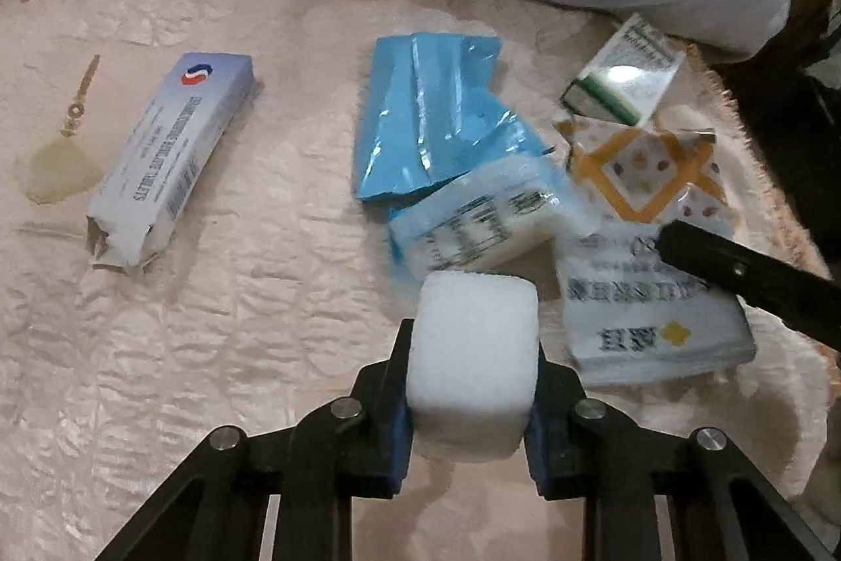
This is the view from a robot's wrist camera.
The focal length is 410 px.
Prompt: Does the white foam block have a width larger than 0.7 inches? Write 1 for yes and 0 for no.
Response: 1

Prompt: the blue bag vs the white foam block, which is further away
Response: The blue bag

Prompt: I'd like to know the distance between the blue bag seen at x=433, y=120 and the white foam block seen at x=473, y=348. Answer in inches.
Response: Roughly 4.8 inches

